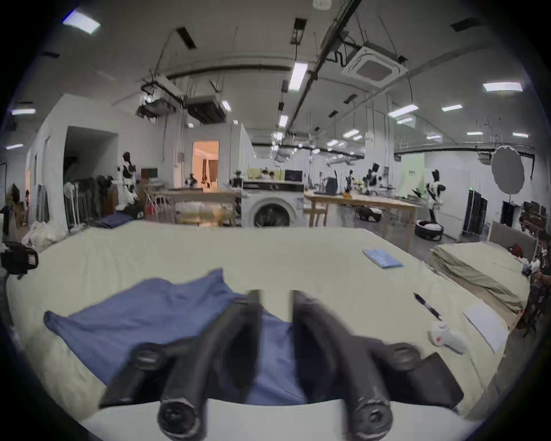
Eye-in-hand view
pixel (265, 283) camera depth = 47.6 centimeters.
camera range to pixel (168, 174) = 517.7 centimeters.
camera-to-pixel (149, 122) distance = 402.5 centimeters.
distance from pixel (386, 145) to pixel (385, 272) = 716.5 centimeters.
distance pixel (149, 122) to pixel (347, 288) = 705.7 centimeters.
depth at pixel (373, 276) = 50.3 centimeters.
